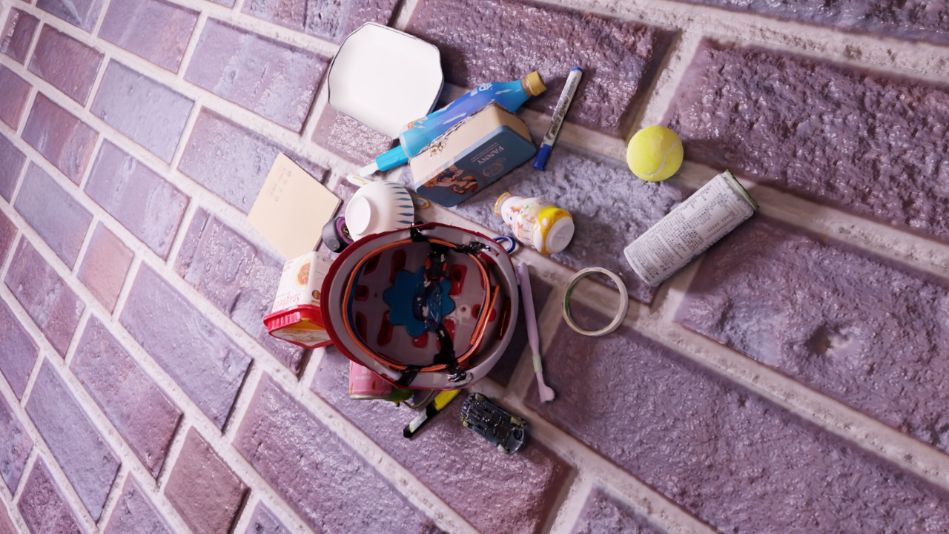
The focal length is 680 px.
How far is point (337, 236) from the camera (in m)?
1.08
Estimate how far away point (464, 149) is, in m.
0.92
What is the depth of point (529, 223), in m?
0.86
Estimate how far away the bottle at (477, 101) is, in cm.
97.1
